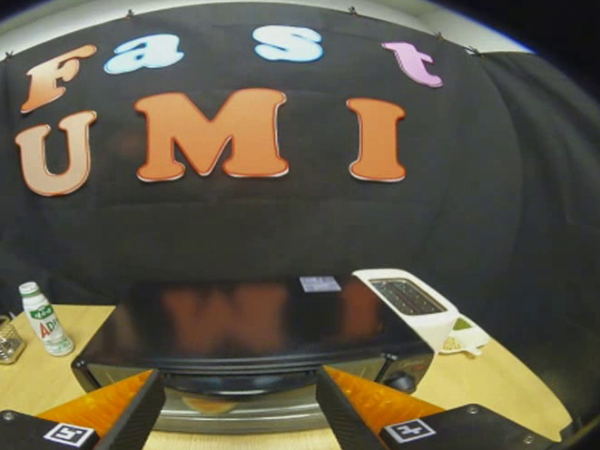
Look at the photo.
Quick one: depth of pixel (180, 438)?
26.3 cm.
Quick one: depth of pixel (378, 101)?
89.1 cm.
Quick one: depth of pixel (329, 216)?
93.4 cm.
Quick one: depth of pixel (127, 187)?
80.5 cm.
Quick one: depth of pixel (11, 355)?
32.3 cm.
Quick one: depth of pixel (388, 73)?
88.2 cm.
